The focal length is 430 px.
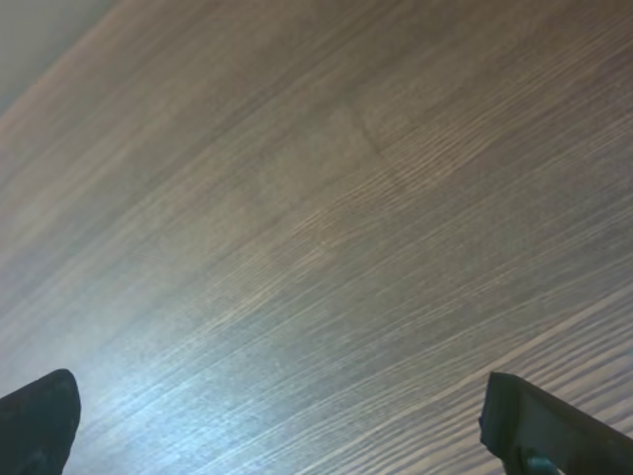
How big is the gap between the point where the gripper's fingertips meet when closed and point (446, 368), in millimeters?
222

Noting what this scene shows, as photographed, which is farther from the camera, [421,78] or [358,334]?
[421,78]

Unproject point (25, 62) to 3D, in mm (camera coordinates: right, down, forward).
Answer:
(-338, -203, 470)

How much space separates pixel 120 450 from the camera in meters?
0.35

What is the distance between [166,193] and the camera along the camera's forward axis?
388 millimetres

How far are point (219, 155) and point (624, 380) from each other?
0.33m

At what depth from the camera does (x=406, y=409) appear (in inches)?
11.50

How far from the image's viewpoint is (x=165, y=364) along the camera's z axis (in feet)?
1.16

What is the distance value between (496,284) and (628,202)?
0.303 feet

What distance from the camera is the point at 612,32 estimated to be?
29.9 centimetres

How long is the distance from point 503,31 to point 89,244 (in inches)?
15.85

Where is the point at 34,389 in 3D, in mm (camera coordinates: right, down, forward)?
(-52, 28, 76)

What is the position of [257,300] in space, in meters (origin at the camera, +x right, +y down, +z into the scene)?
(-0.047, 0.050, 0.340)

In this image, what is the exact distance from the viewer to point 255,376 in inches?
12.93

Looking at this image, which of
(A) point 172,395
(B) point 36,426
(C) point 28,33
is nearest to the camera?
(B) point 36,426

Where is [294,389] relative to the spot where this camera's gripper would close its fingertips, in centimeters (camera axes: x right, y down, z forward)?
(-1.0, 7.9, 22.3)

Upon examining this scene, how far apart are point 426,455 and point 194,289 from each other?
21.5 cm

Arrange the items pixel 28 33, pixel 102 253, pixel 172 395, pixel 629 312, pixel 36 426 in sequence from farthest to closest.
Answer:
pixel 28 33 → pixel 102 253 → pixel 172 395 → pixel 629 312 → pixel 36 426

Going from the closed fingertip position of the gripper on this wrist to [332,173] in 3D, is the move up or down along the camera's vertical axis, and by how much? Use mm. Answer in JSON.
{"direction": "up", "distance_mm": 85}

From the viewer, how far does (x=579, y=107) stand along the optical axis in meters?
0.30

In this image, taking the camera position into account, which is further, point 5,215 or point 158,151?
point 5,215

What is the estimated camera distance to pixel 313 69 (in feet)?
1.20

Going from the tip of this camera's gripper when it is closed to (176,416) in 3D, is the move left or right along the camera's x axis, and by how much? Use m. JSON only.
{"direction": "left", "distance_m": 0.108}

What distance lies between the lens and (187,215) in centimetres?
37.6

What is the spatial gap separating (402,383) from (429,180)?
14.5 cm

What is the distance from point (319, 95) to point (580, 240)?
8.58 inches

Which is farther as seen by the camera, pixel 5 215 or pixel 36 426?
pixel 5 215
